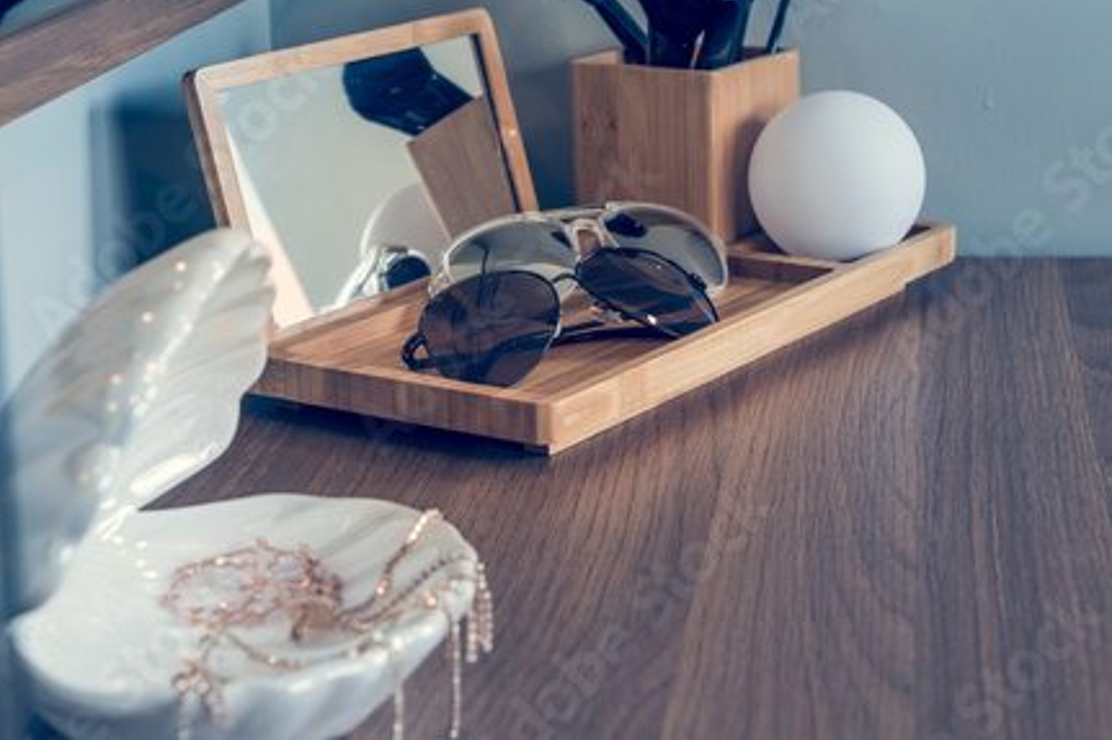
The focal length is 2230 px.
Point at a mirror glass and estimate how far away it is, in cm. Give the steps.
Pixel: (365, 168)
Opposite edges: (259, 238), (486, 88)
Apparent span = √((486 - 259)² + (238 - 88)²) = 272 px
Physical span ≈ 12.8 cm
Depth = focal length × physical span / apparent span = 2230 × 12.8 / 272 = 104.9 cm
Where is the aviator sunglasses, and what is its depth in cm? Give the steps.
Pixel: (532, 313)
Opposite edges: (406, 344), (703, 282)
Apparent span = √((703 - 406)² + (344 - 282)²) = 303 px
Physical span ≈ 13.1 cm
Depth = focal length × physical span / apparent span = 2230 × 13.1 / 303 = 96.4 cm
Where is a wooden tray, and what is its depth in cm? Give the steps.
Pixel: (589, 367)
Opposite edges: (259, 393), (950, 259)
Apparent span = √((950 - 259)² + (393 - 259)²) = 704 px
Physical span ≈ 30.8 cm
Depth = focal length × physical span / apparent span = 2230 × 30.8 / 704 = 97.6 cm
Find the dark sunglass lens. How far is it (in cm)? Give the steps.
Pixel: (491, 328)
Opposite edges: (426, 346), (556, 305)
Apparent span = √((556 - 426)² + (346 - 305)²) = 136 px
Physical span ≈ 5.8 cm
Depth = focal length × physical span / apparent span = 2230 × 5.8 / 136 = 95.1 cm
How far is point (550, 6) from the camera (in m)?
1.200
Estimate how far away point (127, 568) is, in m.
0.751
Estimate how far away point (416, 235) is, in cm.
106.7
